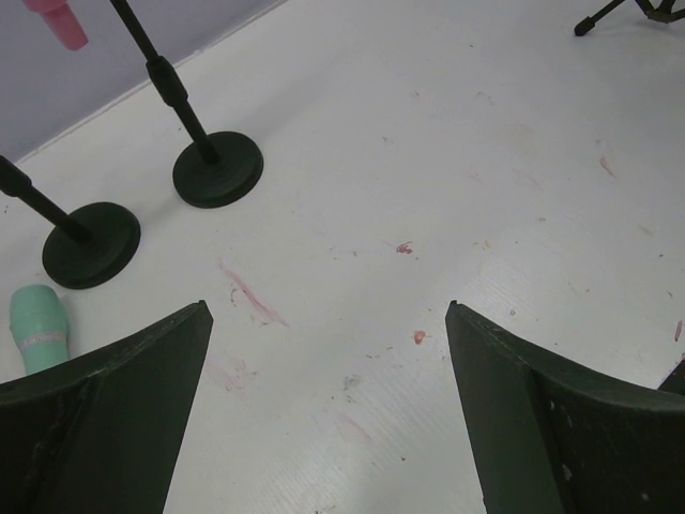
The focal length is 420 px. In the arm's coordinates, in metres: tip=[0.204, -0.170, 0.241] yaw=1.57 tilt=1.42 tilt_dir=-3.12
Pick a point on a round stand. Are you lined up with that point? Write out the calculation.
Round stand: pixel (79, 267)
Where the gripper would land if lowered vertically: (379, 427)
Error right in the picture ~ -0.315 m
Error up in the picture ~ 0.170 m
Picture right, in the arm's axes = (cos(yaw), sin(yaw)) = (cos(1.57), sin(1.57)) = (0.001, 1.000)
Picture up, in the arm's axes = (-sin(yaw), cos(yaw)) = (-1.000, 0.001)
Move = error right * picture right + error up * picture up = -0.315 * (0.001, 1.000) + 0.170 * (-1.000, 0.001) = (-0.170, -0.315) m
New position = tip + move = (0.204, -0.170) + (-0.170, -0.315) = (0.034, -0.485) m
Length of the move = sqrt((-0.170)**2 + (-0.315)**2) = 0.358 m
Lined up (within 0.02 m)? 0.358 >= 0.02, so no
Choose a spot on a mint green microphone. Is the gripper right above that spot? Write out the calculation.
Mint green microphone: pixel (39, 323)
Where the gripper would land if lowered vertically: (379, 427)
Error right in the picture ~ -0.317 m
Error up in the picture ~ 0.095 m
Picture right, in the arm's axes = (cos(yaw), sin(yaw)) = (cos(1.57), sin(1.57)) = (0.001, 1.000)
Picture up, in the arm's axes = (-sin(yaw), cos(yaw)) = (-1.000, 0.001)
Move = error right * picture right + error up * picture up = -0.317 * (0.001, 1.000) + 0.095 * (-1.000, 0.001) = (-0.095, -0.317) m
New position = tip + move = (0.204, -0.170) + (-0.095, -0.317) = (0.109, -0.487) m
Length of the move = sqrt((-0.095)**2 + (-0.317)**2) = 0.331 m
Lined up (within 0.02 m)? 0.331 >= 0.02, so no
